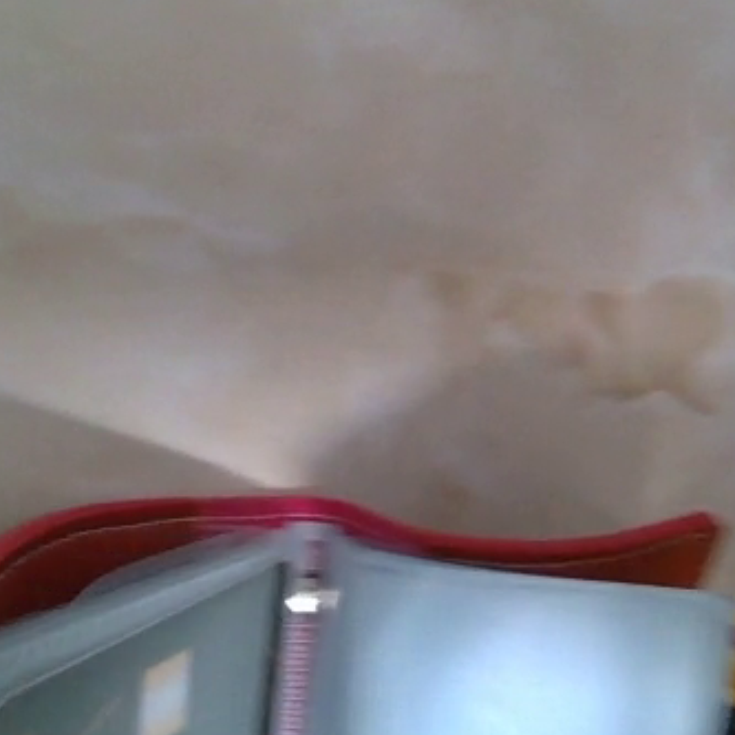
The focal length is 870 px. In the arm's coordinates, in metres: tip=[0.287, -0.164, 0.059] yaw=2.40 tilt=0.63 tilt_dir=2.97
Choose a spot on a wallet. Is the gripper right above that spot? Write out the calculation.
Wallet: pixel (285, 685)
Going straight down, the gripper lands at: (220, 552)
Gap right in the image ≈ 0.012 m
Gap up in the image ≈ -0.025 m
Image right, in the arm's axes = (cos(yaw), sin(yaw)) = (cos(2.40), sin(2.40)) = (-0.737, 0.675)
Image up, in the arm's axes = (-sin(yaw), cos(yaw)) = (-0.675, -0.737)
Move = gap right · image right + gap up · image up = 0.012 · (-0.737, 0.675) + (-0.025) · (-0.675, -0.737) = (0.008, 0.027) m
Target = tip + move = (0.287, -0.164) + (0.008, 0.027) = (0.295, -0.137) m
Distance to move = √(0.008² + 0.027²) = 0.028 m
Lined up (within 0.02 m)? 0.028 ≥ 0.02, so no
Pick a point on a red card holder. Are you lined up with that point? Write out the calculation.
Red card holder: pixel (54, 555)
Going straight down, the gripper lands at: (220, 552)
Gap right in the image ≈ -0.022 m
Gap up in the image ≈ 0.002 m
Image right, in the arm's axes = (cos(yaw), sin(yaw)) = (cos(2.40), sin(2.40)) = (-0.737, 0.675)
Image up, in the arm's axes = (-sin(yaw), cos(yaw)) = (-0.675, -0.737)
Move = gap right · image right + gap up · image up = -0.022 · (-0.737, 0.675) + 0.002 · (-0.675, -0.737) = (0.015, -0.016) m
Target = tip + move = (0.287, -0.164) + (0.015, -0.016) = (0.302, -0.180) m
Distance to move = √(0.015² + (-0.016)²) = 0.022 m
Lined up (within 0.02 m)? 0.022 ≥ 0.02, so no
